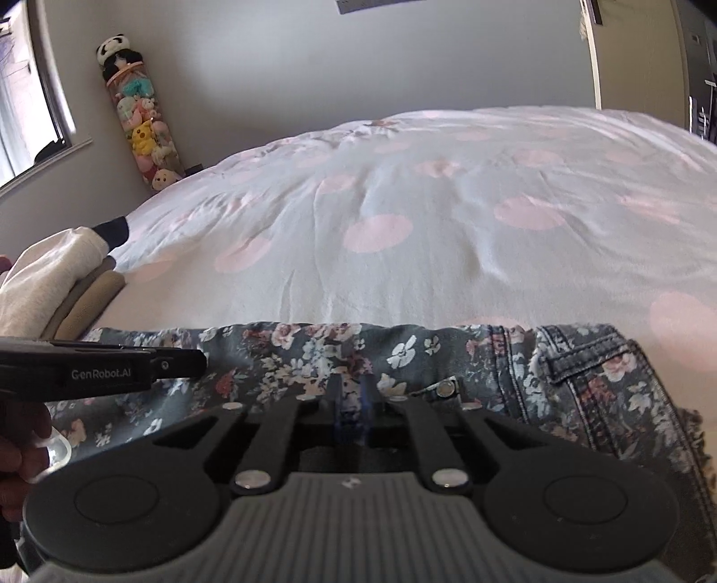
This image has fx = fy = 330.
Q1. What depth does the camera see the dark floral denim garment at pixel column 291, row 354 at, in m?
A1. 0.195 m

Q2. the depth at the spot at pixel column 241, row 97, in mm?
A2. 1471 mm

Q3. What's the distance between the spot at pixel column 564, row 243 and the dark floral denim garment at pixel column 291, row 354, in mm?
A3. 230 mm

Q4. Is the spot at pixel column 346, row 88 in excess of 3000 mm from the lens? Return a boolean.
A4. False

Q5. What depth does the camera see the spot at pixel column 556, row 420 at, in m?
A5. 0.112 m

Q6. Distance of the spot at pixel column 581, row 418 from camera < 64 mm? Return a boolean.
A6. False

